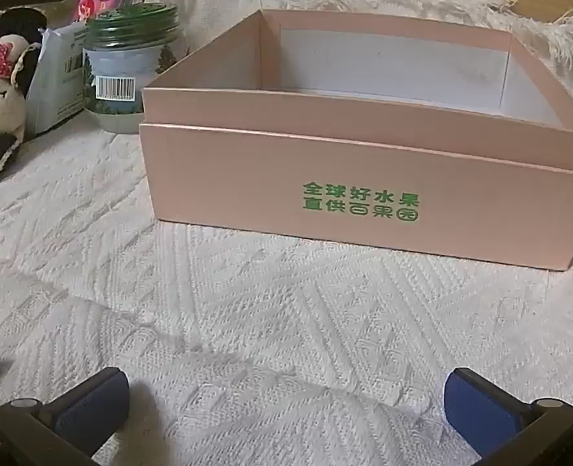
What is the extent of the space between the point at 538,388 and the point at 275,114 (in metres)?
0.15

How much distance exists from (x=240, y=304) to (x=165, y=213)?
0.07 m

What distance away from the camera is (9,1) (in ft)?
1.48

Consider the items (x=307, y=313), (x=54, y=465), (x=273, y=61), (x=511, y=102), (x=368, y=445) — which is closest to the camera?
(x=54, y=465)

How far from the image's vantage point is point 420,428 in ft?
0.46

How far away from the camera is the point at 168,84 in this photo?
222 mm

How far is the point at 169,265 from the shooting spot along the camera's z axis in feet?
0.72

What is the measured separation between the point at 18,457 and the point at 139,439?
78 millimetres

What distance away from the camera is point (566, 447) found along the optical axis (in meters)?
0.07

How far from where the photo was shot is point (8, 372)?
15.9 cm

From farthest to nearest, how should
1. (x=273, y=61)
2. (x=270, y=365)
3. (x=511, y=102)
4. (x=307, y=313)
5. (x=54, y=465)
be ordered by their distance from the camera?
1. (x=273, y=61)
2. (x=511, y=102)
3. (x=307, y=313)
4. (x=270, y=365)
5. (x=54, y=465)

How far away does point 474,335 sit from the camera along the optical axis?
0.575 feet

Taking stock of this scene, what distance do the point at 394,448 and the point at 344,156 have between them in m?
0.12

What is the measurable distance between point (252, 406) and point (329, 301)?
63 millimetres

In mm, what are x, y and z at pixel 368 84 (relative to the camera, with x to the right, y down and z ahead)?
(64, -118, 366)

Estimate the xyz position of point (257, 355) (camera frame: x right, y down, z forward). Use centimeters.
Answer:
(-1.1, 4.4, 17.0)

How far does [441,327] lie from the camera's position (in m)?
0.18

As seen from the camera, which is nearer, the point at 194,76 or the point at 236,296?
the point at 236,296

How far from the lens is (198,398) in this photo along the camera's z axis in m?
0.15

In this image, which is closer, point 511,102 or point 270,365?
point 270,365

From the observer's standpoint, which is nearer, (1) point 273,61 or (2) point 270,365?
(2) point 270,365

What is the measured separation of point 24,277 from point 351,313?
15.8cm

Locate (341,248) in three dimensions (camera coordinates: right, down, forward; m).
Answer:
(0.026, 0.007, 0.228)
